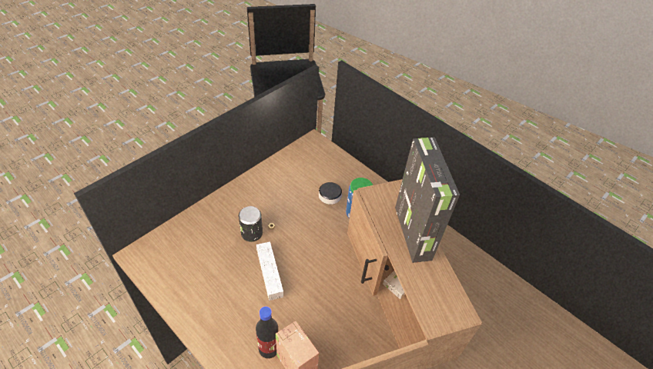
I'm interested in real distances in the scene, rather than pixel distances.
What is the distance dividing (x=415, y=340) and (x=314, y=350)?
348 mm

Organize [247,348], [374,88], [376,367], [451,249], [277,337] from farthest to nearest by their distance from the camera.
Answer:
1. [374,88]
2. [451,249]
3. [247,348]
4. [277,337]
5. [376,367]

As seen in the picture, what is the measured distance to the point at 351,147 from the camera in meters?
2.103

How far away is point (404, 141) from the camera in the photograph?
183.0cm

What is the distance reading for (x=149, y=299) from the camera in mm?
1433

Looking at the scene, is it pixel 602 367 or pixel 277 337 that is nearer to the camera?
pixel 277 337

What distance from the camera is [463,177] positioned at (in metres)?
1.703

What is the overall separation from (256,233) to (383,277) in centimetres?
44.0

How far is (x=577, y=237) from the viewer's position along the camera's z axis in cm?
148.2

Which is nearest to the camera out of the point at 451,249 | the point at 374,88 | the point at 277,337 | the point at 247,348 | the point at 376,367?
the point at 376,367

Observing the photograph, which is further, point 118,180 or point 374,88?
point 374,88

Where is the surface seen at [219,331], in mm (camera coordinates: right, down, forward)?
(-316, 433, 1377)

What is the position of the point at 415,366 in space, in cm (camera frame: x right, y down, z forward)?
(23.6, 48.4, 124.6)

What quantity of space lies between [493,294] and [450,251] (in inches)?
7.67

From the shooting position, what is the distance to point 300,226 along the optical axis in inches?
64.74

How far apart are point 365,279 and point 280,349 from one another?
33.9 centimetres

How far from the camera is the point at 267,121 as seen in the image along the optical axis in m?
1.720

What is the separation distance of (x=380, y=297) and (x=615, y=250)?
2.364 ft

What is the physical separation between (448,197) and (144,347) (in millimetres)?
1834

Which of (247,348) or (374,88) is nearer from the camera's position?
(247,348)

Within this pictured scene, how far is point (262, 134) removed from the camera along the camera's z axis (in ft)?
5.731

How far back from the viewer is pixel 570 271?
5.159ft

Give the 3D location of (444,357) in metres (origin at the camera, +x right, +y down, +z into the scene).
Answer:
(0.329, 0.482, 1.305)
